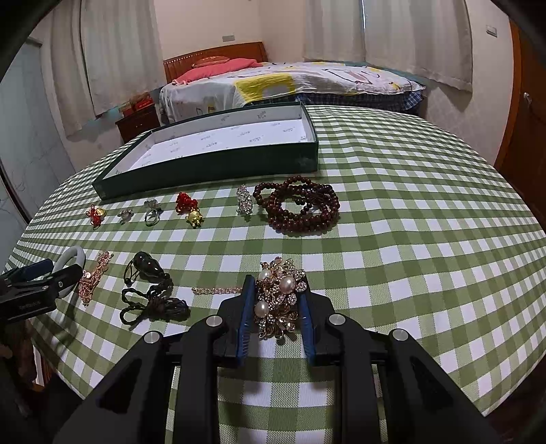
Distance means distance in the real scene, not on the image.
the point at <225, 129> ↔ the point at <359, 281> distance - 36 cm
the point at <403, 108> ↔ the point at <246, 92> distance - 111 cm
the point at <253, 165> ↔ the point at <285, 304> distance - 15 cm
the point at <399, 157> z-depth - 24 cm
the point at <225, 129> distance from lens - 36 cm
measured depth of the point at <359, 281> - 13 cm
